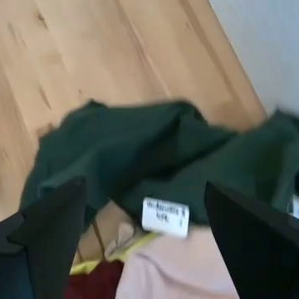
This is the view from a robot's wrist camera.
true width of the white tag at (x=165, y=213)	3.5 cm
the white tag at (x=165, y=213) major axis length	5.0 cm
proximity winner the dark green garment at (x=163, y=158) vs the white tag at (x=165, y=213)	the white tag
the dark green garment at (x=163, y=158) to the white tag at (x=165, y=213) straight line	7.8 cm
